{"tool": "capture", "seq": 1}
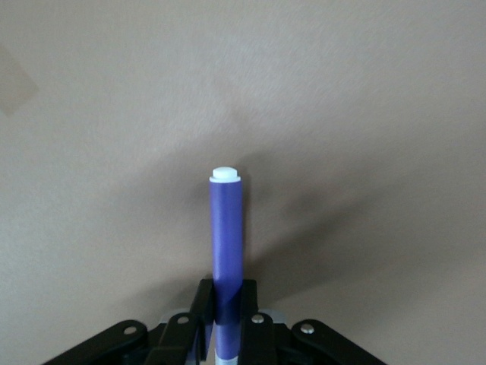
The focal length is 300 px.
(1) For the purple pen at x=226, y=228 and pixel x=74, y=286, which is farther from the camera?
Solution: Pixel x=74, y=286
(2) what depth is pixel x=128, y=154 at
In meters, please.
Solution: 0.151 meters
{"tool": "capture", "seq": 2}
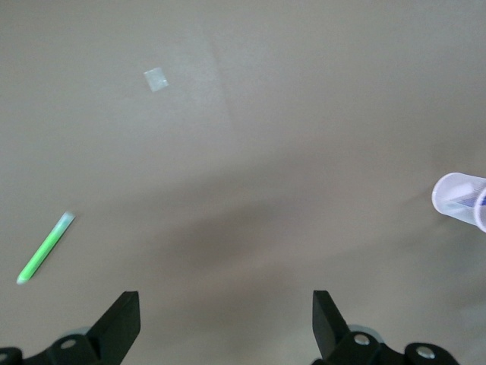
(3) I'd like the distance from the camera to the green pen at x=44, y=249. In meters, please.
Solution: 0.459 meters
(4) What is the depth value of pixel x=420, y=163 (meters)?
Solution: 0.524 meters
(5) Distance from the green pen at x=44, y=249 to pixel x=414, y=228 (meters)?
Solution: 0.640 meters
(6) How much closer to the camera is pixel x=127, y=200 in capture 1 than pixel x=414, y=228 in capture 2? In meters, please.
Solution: 0.395 meters
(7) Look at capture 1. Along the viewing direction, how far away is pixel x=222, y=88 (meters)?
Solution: 0.144 meters
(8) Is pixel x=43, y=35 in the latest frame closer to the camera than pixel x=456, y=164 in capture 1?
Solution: No
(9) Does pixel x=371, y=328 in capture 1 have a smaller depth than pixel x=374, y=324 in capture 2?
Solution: Yes
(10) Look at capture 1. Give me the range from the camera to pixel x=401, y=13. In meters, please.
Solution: 0.136 meters
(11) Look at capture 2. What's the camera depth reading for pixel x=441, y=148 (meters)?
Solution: 0.523 meters
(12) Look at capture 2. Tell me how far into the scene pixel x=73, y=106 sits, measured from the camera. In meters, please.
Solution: 0.430 meters
